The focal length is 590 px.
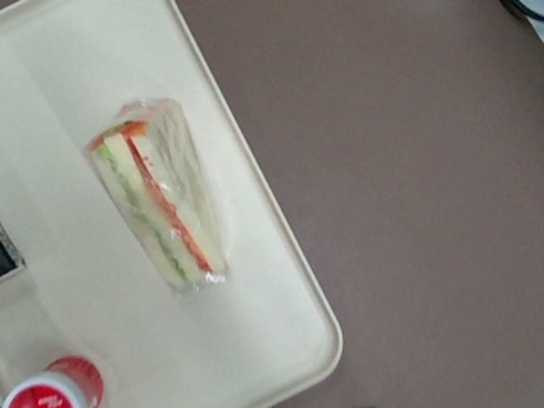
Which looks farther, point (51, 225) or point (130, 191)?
point (51, 225)

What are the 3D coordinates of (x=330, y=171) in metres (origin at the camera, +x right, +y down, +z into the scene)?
(0.047, -0.026, 0.484)

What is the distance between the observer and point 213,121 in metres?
0.477

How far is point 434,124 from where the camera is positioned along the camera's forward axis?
1.622 feet

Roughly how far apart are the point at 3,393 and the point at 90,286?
0.110 metres

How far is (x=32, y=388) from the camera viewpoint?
1.230 ft

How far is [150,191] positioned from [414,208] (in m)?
0.223

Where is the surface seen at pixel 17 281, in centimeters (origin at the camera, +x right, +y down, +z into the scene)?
(-20.4, 6.3, 45.5)

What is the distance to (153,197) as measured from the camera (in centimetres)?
38.4

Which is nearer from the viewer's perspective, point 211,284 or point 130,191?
point 130,191

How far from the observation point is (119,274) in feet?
1.518

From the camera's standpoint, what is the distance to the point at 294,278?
0.475 meters

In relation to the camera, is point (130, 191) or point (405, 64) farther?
point (405, 64)

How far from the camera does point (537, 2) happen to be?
1.669 ft

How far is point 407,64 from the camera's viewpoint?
1.626 ft

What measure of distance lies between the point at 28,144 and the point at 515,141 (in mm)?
398

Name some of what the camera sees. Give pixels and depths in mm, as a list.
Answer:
- tray [8, 100]: 464 mm
- sandwich [159, 202]: 387 mm
